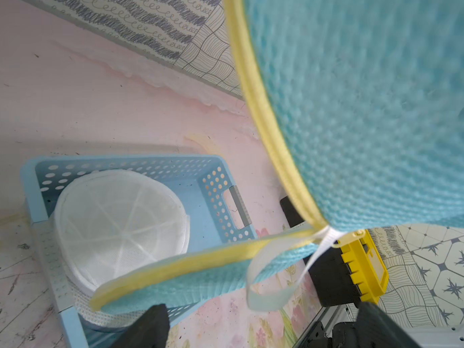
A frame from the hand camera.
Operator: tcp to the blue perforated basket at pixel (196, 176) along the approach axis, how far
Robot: ~0.380 meters.
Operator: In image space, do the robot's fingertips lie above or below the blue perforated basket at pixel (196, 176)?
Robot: Below.
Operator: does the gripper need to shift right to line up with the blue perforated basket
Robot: No.
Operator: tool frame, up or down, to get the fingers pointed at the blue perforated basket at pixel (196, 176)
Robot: Down.
